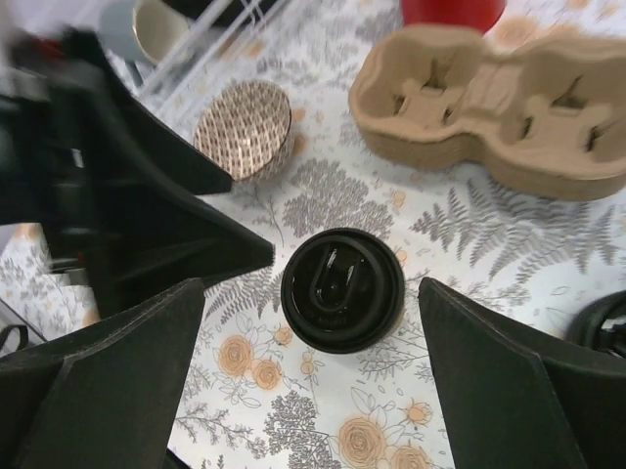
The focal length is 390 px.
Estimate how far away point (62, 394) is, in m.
0.07
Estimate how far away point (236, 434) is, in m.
0.36
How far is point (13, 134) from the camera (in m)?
0.14
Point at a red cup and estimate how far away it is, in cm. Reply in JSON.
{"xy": [479, 15], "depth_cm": 37.0}
